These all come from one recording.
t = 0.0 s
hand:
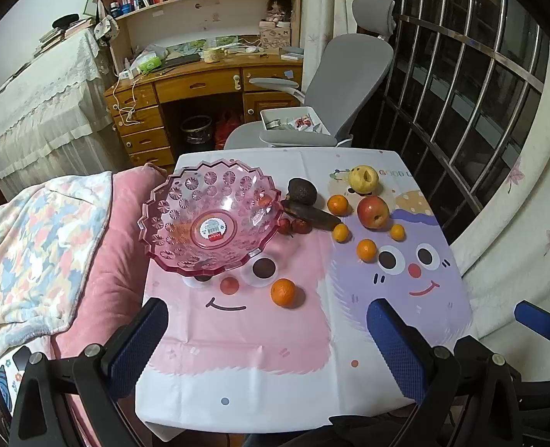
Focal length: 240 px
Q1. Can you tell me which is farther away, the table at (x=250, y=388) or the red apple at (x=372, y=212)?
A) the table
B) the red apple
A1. B

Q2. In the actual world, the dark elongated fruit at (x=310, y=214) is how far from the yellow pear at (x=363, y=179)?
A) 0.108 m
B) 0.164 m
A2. B

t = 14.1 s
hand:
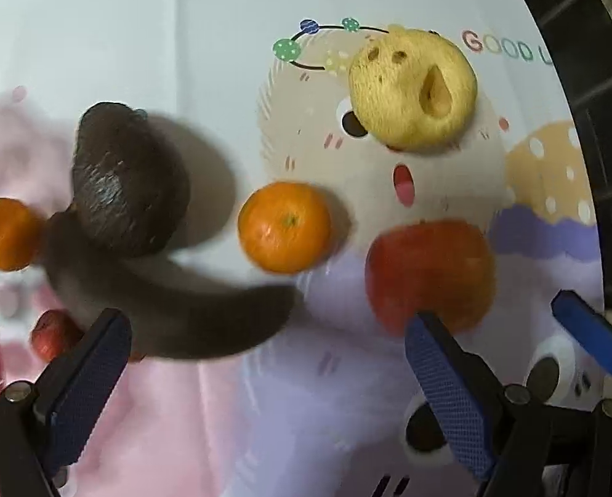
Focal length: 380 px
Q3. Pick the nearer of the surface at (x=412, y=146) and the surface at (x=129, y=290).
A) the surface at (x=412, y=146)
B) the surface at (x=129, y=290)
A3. B

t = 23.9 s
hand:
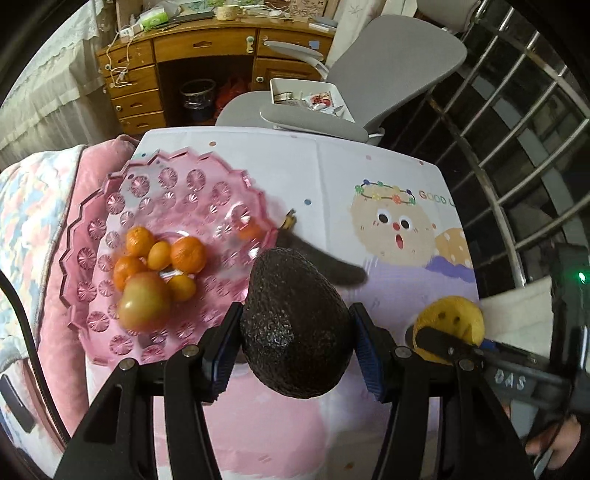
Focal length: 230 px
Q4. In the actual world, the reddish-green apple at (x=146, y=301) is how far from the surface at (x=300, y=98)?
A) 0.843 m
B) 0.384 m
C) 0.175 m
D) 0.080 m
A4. A

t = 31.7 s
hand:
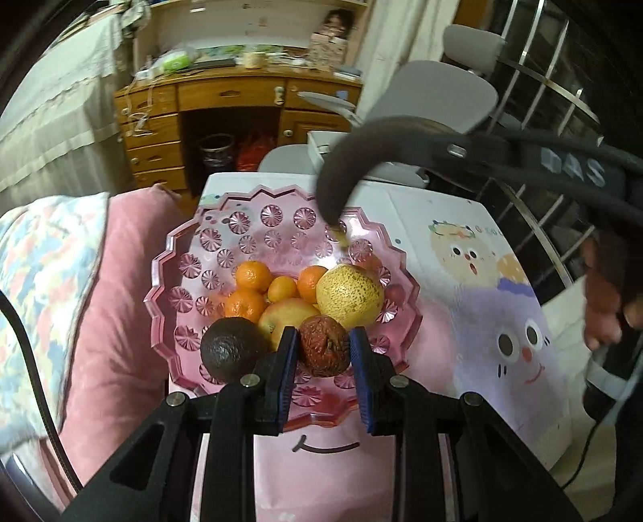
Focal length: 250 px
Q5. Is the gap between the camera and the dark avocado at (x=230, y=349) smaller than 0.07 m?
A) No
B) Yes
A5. A

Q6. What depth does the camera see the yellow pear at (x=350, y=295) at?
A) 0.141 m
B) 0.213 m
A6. B

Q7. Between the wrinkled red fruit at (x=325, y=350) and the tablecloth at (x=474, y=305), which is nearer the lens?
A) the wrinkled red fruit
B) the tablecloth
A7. A

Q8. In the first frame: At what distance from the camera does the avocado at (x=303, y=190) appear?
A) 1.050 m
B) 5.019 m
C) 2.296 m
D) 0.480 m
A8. D

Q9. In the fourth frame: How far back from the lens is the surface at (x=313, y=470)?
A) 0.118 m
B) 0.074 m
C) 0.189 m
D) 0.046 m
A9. C

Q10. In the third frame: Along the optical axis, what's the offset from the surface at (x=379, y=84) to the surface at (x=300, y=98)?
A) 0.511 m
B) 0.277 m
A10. B

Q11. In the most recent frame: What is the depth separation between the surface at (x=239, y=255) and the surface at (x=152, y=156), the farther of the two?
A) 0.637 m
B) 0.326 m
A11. A

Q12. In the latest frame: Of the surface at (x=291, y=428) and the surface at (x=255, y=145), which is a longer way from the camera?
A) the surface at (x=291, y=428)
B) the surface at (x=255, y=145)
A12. B

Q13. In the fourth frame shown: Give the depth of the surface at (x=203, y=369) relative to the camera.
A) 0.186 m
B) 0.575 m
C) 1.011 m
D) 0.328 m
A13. A

